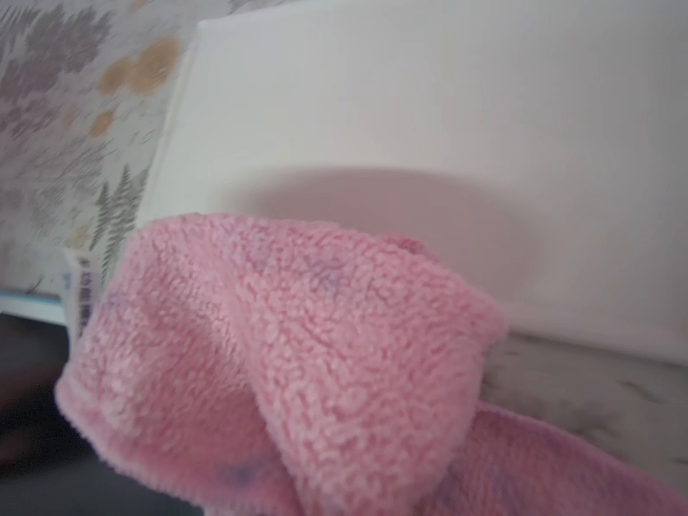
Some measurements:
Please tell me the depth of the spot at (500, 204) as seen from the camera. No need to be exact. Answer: Close to 10 centimeters.
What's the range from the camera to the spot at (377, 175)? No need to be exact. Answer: Maybe 11 centimeters.
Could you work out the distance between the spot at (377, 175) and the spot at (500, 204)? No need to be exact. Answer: Roughly 4 centimeters in a straight line.
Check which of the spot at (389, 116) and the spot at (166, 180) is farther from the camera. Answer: That's the spot at (166, 180).
